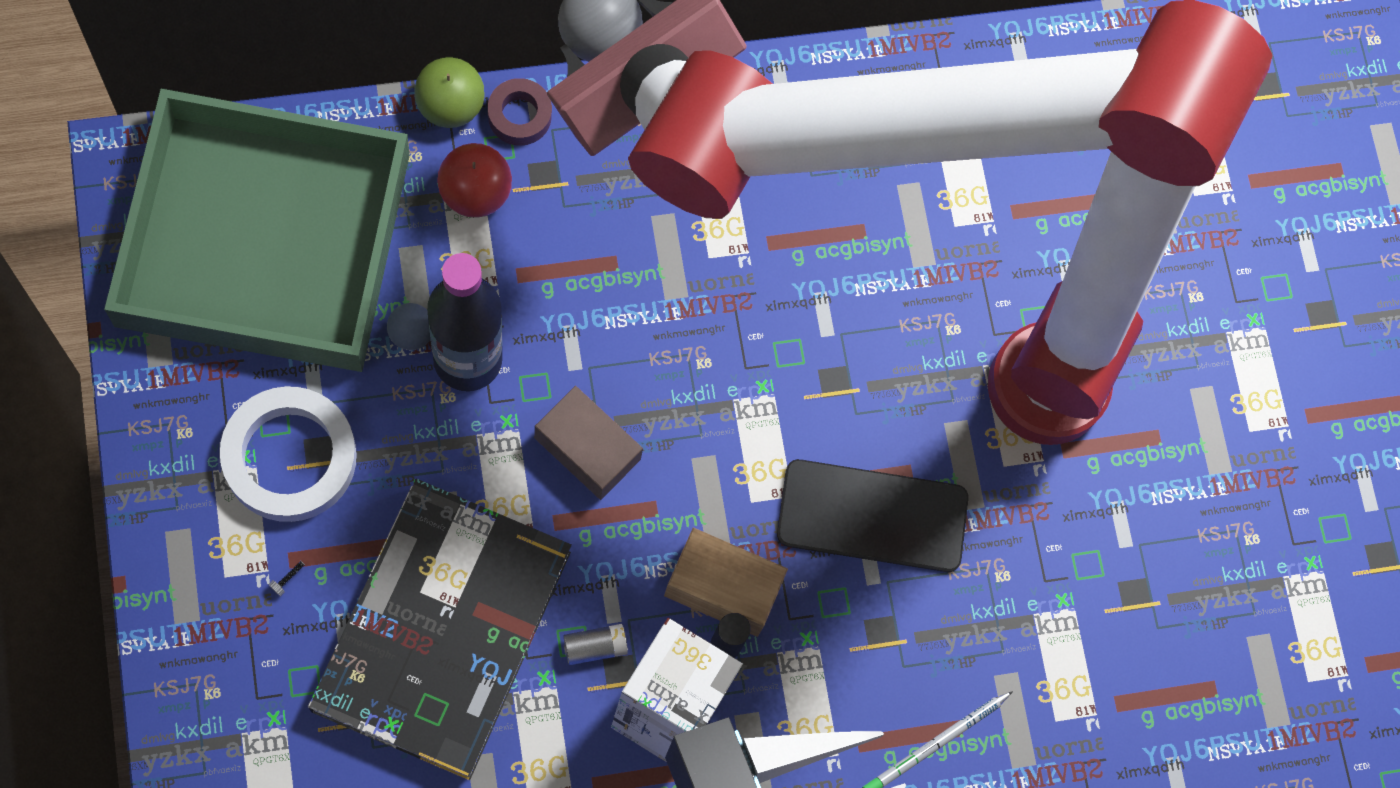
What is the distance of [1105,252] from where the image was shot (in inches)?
64.03

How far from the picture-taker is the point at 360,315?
191.9 cm

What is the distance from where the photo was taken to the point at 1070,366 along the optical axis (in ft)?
6.05

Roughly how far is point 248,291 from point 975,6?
3.216 ft

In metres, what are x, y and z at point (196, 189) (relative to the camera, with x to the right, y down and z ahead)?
(-0.442, -0.180, 1.987)

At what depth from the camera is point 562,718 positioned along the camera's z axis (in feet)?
6.19

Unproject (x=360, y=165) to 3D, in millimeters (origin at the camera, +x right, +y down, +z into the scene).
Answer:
(-301, -203, 2005)

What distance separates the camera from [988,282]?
2.02 m

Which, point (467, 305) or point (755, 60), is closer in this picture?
point (467, 305)

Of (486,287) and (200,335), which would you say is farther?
(200,335)

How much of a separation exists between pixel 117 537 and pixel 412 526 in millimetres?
249

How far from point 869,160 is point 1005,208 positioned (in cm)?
55.0

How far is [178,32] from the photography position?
2293 millimetres

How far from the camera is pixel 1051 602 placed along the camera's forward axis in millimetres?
1948

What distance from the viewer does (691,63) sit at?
62.05 inches

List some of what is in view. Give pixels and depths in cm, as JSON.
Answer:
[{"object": "pen", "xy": [937, 742], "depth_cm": 161.0}, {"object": "book", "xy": [441, 629], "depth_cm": 186.9}]

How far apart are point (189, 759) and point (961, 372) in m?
0.74

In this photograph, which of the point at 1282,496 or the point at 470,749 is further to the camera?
the point at 1282,496
